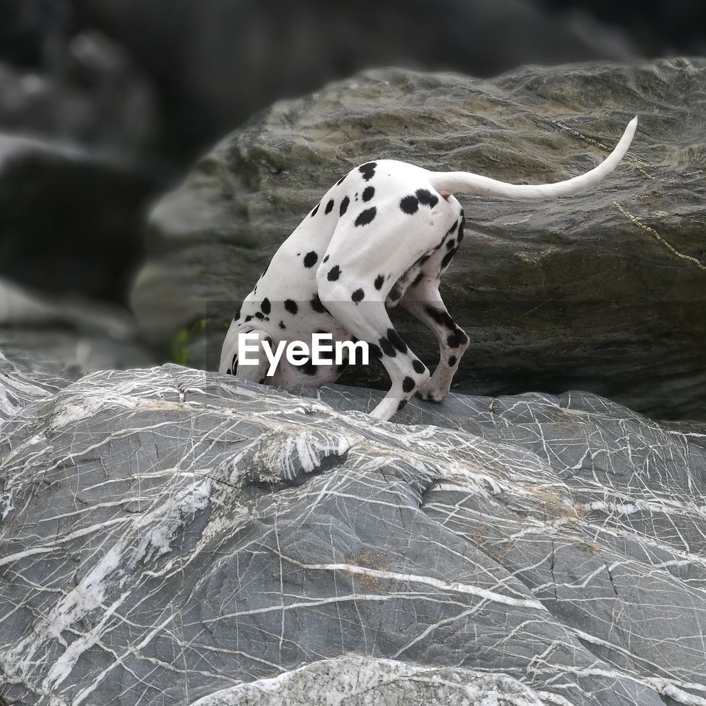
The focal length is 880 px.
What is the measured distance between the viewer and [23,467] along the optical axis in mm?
3213

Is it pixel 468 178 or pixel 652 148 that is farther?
pixel 652 148

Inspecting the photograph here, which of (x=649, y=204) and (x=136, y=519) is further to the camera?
(x=649, y=204)

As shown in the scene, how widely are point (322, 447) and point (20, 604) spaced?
1.10 meters

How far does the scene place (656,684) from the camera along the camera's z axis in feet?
9.05

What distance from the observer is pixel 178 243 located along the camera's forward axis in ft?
15.1

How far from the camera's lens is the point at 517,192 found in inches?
151

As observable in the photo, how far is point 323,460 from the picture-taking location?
3.00 metres

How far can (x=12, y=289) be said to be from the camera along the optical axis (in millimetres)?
2497

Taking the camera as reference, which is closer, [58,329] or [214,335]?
[58,329]

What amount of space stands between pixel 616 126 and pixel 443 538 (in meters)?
3.33

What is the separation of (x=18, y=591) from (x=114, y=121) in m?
1.76

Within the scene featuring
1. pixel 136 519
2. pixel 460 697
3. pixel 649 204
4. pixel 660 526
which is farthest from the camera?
pixel 649 204

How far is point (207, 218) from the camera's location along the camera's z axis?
5.35 metres

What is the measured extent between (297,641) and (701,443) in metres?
2.75

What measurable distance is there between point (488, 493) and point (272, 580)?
0.92 metres

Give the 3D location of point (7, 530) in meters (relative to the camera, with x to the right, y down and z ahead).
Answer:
(-1.21, 0.62, 3.07)

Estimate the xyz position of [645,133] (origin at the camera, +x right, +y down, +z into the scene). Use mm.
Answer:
(1747, -1313, 5298)

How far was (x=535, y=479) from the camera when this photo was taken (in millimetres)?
3597

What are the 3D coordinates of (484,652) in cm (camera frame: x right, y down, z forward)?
(38, 87, 258)

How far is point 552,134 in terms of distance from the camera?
206 inches

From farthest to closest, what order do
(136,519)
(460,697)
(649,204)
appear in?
(649,204) → (136,519) → (460,697)

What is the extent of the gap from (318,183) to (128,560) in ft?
10.0
